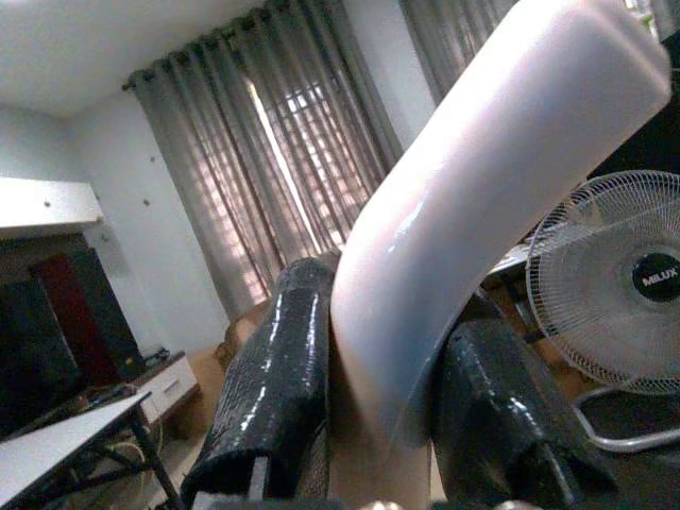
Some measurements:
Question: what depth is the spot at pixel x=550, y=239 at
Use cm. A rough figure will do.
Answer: About 87 cm from the camera.

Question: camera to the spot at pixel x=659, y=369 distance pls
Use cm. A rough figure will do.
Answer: 84 cm from the camera.

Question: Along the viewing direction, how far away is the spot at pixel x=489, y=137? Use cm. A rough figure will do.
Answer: It's roughly 6 cm from the lens.

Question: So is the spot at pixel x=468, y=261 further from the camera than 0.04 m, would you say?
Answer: yes

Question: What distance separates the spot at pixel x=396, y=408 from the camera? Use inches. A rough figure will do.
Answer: The spot at pixel x=396, y=408 sits about 3 in away.

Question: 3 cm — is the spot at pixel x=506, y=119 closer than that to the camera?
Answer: no

